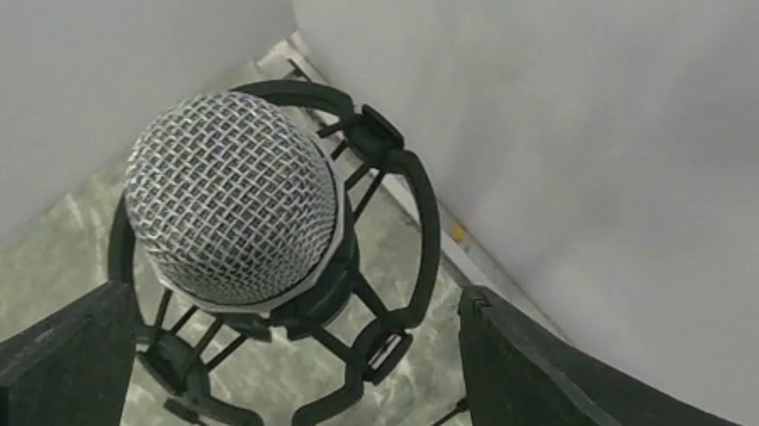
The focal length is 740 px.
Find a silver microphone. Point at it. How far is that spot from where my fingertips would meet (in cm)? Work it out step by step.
Where the fingertips would meet: at (292, 298), depth: about 14.9 cm
Silver microphone: at (235, 201), depth: about 15.7 cm
Forward = object depth - fingertip depth = 15.7 - 14.9 = 0.8 cm
Right of the fingertips: about -1.2 cm
Down from the fingertips: about -2.0 cm
Total distance = sqrt(forward^2 + right^2 + down^2) = sqrt(0.8^2 + (-1.2)^2 + (-2.0)^2) = 2.5 cm
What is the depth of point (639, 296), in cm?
37.4
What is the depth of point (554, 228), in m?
0.404
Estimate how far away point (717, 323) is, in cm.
32.6
